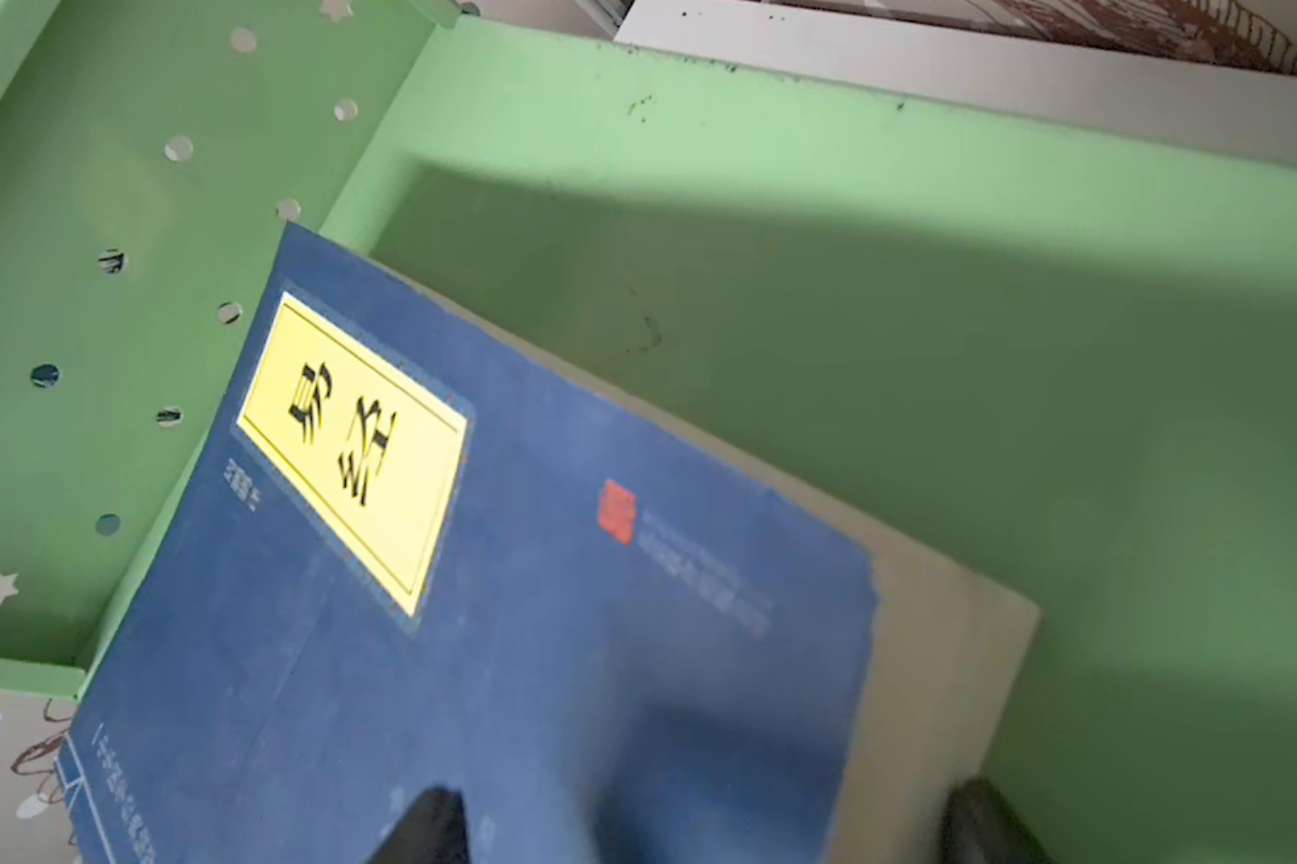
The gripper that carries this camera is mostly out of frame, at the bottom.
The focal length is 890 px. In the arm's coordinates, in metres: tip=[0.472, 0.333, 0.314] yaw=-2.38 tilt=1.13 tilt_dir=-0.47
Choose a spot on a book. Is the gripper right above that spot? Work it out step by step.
Book: at (477, 584)
Where the gripper would land: (695, 828)
Error right in the image: about -0.035 m
Error up in the image: about 0.029 m
Image right, in the arm's axes = (cos(yaw), sin(yaw)) = (cos(-2.38), sin(-2.38)) = (-0.724, -0.690)
Image up, in the arm's axes = (-sin(yaw), cos(yaw)) = (0.690, -0.724)
Move = error right * image right + error up * image up = -0.035 * (-0.724, -0.690) + 0.029 * (0.690, -0.724) = (0.045, 0.003) m
Goal = tip + move = (0.472, 0.333) + (0.045, 0.003) = (0.517, 0.336) m
Distance to move = sqrt(0.045^2 + 0.003^2) = 0.045 m
Lined up (within 0.02 m)? 0.045 >= 0.02, so no
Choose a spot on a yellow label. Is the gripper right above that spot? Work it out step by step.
Yellow label: at (345, 419)
Where the gripper would land: (695, 828)
Error right in the image: about -0.075 m
Error up in the image: about 0.065 m
Image right, in the arm's axes = (cos(yaw), sin(yaw)) = (cos(-2.38), sin(-2.38)) = (-0.724, -0.690)
Image up, in the arm's axes = (-sin(yaw), cos(yaw)) = (0.690, -0.724)
Move = error right * image right + error up * image up = -0.075 * (-0.724, -0.690) + 0.065 * (0.690, -0.724) = (0.099, 0.005) m
Goal = tip + move = (0.472, 0.333) + (0.099, 0.005) = (0.571, 0.338) m
Distance to move = sqrt(0.099^2 + 0.005^2) = 0.099 m
Lined up (within 0.02 m)? 0.099 >= 0.02, so no
